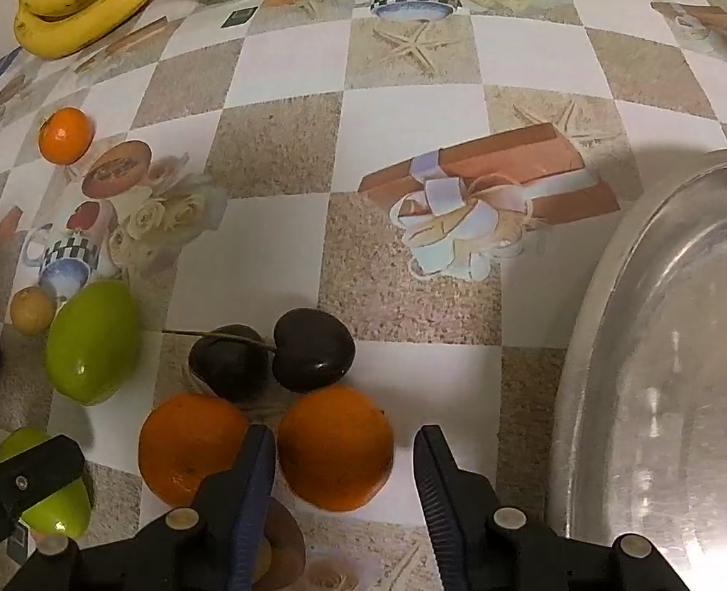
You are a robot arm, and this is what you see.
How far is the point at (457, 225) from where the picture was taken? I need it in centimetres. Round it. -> about 16 cm
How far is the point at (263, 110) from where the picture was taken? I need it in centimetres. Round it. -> about 20 cm
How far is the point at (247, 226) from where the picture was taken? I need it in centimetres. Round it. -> about 18 cm
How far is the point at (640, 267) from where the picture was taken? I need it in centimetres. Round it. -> about 12 cm
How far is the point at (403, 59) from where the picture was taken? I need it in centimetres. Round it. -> about 20 cm
